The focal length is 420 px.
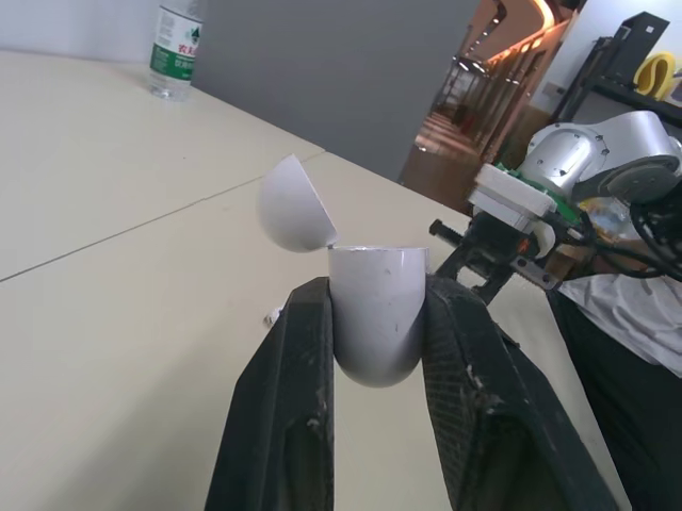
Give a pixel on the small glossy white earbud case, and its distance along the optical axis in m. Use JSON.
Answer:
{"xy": [376, 319], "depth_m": 0.082}

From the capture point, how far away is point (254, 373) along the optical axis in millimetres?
67

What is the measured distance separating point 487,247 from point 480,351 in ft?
0.846

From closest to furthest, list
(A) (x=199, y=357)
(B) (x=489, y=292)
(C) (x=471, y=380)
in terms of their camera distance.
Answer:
(C) (x=471, y=380) → (A) (x=199, y=357) → (B) (x=489, y=292)

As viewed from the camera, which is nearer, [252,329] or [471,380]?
[471,380]

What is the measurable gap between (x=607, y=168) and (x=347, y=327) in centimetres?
31.7

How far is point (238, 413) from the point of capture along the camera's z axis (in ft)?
0.202

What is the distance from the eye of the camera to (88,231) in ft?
0.966

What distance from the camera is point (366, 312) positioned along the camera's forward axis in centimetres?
8.2

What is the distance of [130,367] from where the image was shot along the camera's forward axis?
0.215 m

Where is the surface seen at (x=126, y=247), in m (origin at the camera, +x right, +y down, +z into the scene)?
(-0.152, -0.007, 0.296)

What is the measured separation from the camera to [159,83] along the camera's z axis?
632 mm

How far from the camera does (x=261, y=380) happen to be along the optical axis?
0.213ft

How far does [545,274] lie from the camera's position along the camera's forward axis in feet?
1.017

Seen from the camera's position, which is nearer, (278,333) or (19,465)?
(278,333)

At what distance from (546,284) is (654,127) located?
14.4 cm

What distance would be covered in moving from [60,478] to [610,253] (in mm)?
389

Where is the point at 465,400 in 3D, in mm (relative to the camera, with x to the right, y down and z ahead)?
(19, 22, 63)
